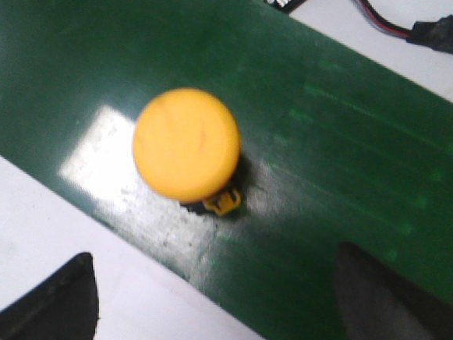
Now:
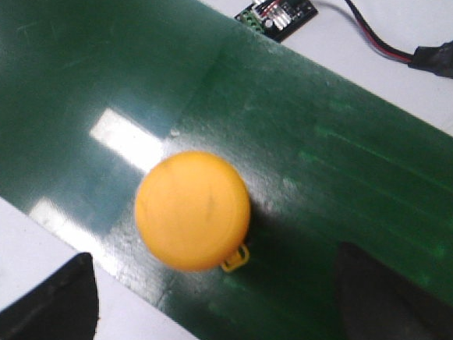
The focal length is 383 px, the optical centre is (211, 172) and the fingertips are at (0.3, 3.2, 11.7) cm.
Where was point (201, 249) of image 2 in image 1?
[193, 180]
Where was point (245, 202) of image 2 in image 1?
[235, 140]
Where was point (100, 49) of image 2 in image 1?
[97, 13]
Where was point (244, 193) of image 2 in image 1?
[234, 131]
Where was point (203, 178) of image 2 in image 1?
[195, 113]
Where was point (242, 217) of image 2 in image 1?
[232, 153]
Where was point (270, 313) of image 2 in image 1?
[262, 263]
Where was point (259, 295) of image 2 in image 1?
[250, 247]
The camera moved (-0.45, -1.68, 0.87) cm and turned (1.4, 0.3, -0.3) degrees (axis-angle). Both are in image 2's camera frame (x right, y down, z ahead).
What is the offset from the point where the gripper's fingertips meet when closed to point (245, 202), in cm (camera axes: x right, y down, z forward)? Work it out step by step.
Same point in image 1: (235, 140)
Lens distortion: small
With the camera's turn undone = (235, 140) rotated by (-1.4, -0.3, 0.3) degrees = (233, 150)
Parallax in y = 150 - 202 = -52 px
Pixels from centre = 150 - 172 = -22 px
Depth = (focal length · move down - pixels from centre · move ahead) / parallax = (383 · (-1.68) - (-22) · 0.87) / (-52) = (-643.44 - (-19.14)) / (-52) = -624.3 / (-52) = 12.0 cm
Right of the camera = (x - centre x) · depth / focal length = (245 - 211) · 12.0 / 383 = 1.1 cm
Down from the camera = (y - centre y) · depth / focal length = (202 - 172) · 12.0 / 383 = 0.9 cm
From the fingertips = (right, down, depth) - fingertips = (1.1, 0.9, 12.0) - (0.3, 3.2, 11.7) = (0.8, -2.3, 0.3) cm
Would the fingertips close on that exact spot? no
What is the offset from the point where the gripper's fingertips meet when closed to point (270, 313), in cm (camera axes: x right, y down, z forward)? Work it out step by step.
Same point in image 1: (262, 263)
Lens distortion: small
With the camera's turn undone = (262, 263) rotated by (-1.4, -0.3, 0.3) degrees = (260, 273)
Parallax in y = 273 - 313 = -40 px
Pixels from centre = 273 - 172 = 101 px
Depth = (focal length · move down - pixels from centre · move ahead) / parallax = (383 · (-1.68) - 101 · 0.87) / (-40) = (-643.44 - 87.87) / (-40) = -731.31 / (-40) = 18.3 cm
Right of the camera = (x - centre x) · depth / focal length = (270 - 211) · 18.3 / 383 = 2.8 cm
Down from the camera = (y - centre y) · depth / focal length = (313 - 172) · 18.3 / 383 = 6.7 cm
From the fingertips = (right, down, depth) - fingertips = (2.8, 6.7, 18.3) - (0.3, 3.2, 11.7) = (2.5, 3.5, 6.6) cm
Would the fingertips close on that exact spot? no
